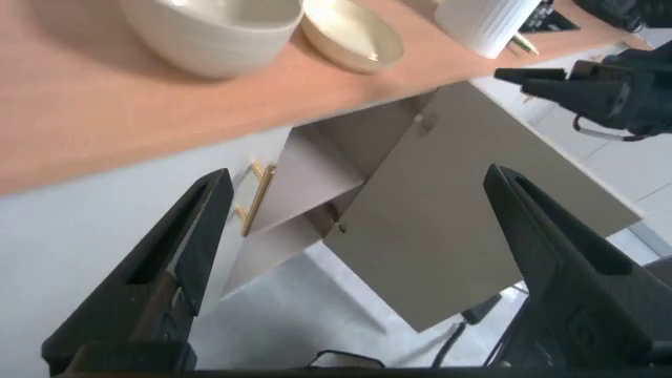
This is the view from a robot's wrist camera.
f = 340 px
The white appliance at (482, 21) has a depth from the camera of 59.1 centimetres.
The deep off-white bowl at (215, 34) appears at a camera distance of 23.0 centimetres.
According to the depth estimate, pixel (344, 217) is 92.3 centimetres from the camera.
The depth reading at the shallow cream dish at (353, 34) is 45.2 centimetres.
